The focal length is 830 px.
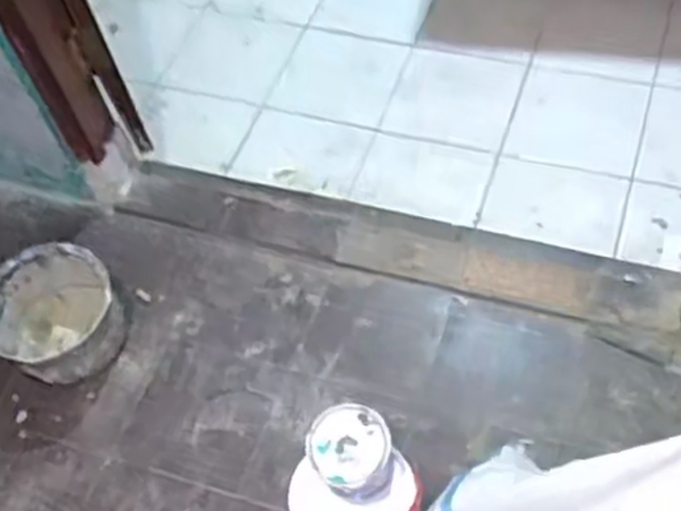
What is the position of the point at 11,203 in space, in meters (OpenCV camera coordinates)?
(-0.712, -0.111, 1.853)

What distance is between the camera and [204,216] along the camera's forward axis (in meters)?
1.768

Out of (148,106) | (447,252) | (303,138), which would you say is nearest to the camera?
(447,252)

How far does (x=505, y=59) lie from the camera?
6.771ft

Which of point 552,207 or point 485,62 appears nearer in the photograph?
point 552,207

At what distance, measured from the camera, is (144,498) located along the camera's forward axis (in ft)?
4.771

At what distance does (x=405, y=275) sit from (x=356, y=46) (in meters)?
0.814

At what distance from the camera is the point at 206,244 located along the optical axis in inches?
68.29

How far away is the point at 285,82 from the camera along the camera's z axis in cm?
210.0

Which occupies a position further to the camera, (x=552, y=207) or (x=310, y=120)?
(x=310, y=120)

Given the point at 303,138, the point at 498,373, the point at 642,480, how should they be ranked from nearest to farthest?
the point at 642,480 < the point at 498,373 < the point at 303,138

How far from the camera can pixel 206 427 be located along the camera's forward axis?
1.520m

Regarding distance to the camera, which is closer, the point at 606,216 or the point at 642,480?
the point at 642,480

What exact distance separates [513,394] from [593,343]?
17.9 cm

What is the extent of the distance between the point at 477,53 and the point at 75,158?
40.19 inches

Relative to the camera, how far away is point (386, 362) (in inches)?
60.74

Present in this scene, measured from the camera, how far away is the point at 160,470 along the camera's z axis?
1481 mm

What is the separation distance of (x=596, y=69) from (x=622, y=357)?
32.77 inches

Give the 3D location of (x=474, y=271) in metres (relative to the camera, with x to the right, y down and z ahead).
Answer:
(0.268, 0.033, 1.632)

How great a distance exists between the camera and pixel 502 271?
162.6 centimetres

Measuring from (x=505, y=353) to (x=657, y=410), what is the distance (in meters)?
0.289

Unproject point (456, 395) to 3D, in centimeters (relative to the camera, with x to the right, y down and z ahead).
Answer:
(21.4, 25.8, 150.2)

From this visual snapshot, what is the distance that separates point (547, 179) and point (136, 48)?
1122 millimetres
